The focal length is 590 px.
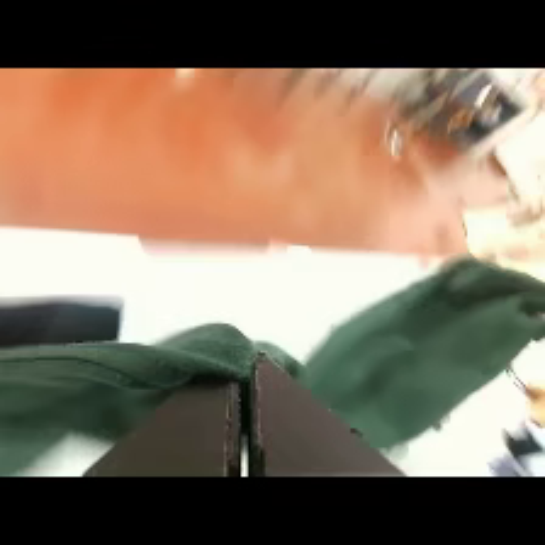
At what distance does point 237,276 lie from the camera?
3.259ft

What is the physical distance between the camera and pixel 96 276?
78.0 centimetres

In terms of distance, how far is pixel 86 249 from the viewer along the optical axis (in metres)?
0.795

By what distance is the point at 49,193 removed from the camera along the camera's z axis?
2.677 ft

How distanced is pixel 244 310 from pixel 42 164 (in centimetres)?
37.8

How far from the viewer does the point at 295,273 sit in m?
1.125

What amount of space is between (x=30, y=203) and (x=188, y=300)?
0.260 metres

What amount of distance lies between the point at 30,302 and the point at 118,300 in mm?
128

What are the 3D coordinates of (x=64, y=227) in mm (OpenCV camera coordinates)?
(-259, -75, 798)

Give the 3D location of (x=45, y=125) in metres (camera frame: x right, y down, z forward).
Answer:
(-0.318, -0.239, 0.890)

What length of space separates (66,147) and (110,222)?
0.142m

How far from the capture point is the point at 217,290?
36.88 inches

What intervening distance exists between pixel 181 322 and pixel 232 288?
14.9 cm

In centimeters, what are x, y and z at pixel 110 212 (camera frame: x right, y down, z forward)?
(-21.6, -10.4, 88.3)

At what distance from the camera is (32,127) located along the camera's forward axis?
0.869m

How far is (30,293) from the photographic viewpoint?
693 millimetres

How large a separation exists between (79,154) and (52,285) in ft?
0.903

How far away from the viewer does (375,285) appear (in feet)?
4.366

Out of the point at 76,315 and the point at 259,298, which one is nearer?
the point at 76,315
